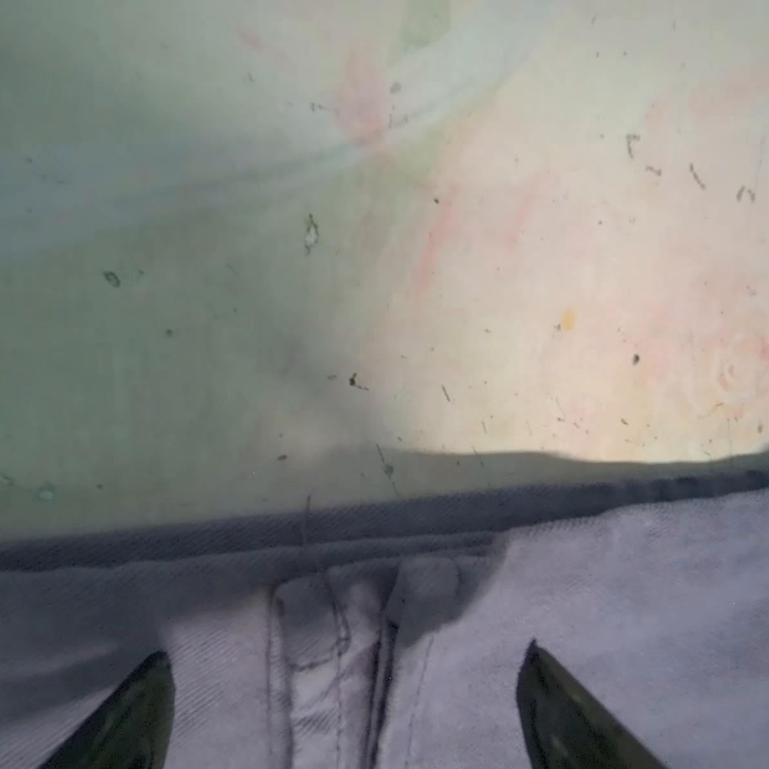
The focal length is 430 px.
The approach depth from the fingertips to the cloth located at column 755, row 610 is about 2 in.
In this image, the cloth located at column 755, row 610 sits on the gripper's right.
